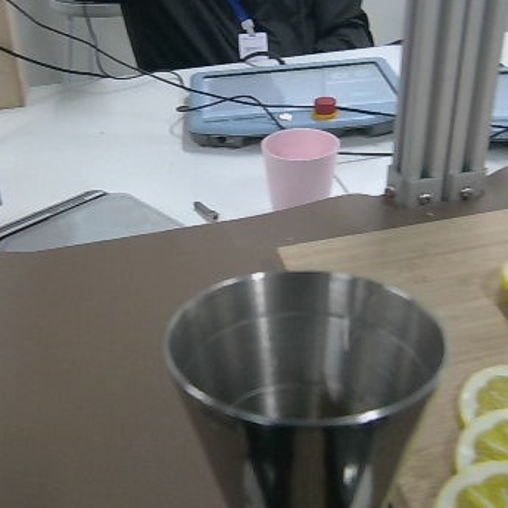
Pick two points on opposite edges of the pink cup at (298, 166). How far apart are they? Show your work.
True size ≈ 6.8 cm
Edge pixels: (266, 172), (336, 160)
Size in pixels = √((336 − 266)² + (172 − 160)²) = 71 px
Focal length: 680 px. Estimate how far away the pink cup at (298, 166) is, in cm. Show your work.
Depth = focal length × true size ÷ size in pixels = 680 × 6.8 ÷ 71 = 65.1 cm
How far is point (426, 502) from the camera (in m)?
0.272
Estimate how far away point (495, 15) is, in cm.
44.9
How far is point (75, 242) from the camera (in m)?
0.622
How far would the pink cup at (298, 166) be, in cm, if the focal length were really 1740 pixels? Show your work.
Depth = focal length × true size ÷ size in pixels = 1740 × 6.8 ÷ 71 = 166.6 cm
